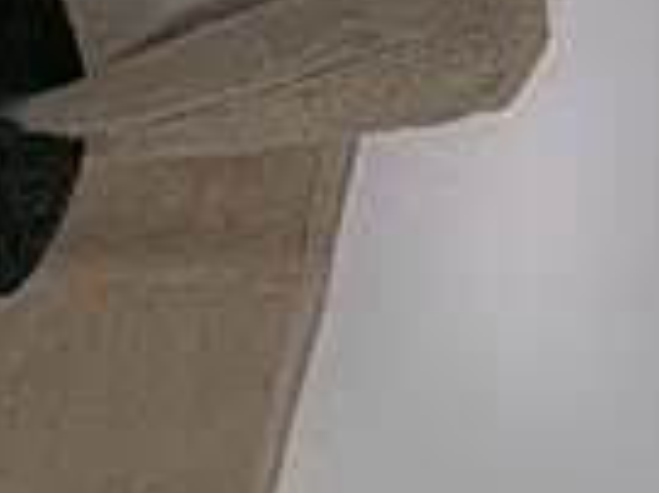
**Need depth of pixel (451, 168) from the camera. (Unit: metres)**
Approximately 0.368 m.

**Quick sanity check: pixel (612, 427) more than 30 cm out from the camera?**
yes

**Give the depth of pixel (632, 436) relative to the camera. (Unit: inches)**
About 19.7 in.

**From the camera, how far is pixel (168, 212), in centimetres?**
Roughly 34.3 cm.

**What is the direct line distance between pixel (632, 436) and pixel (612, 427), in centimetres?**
Looks like 1.7 cm.

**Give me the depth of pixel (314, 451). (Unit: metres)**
Close to 0.436 m.

